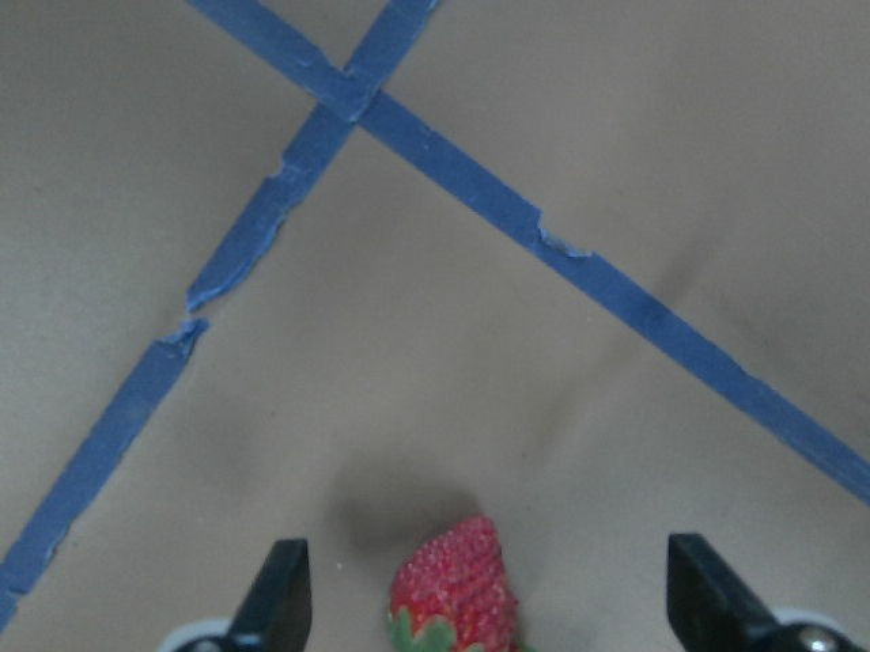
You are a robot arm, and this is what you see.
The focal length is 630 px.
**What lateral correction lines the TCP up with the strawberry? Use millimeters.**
9 left

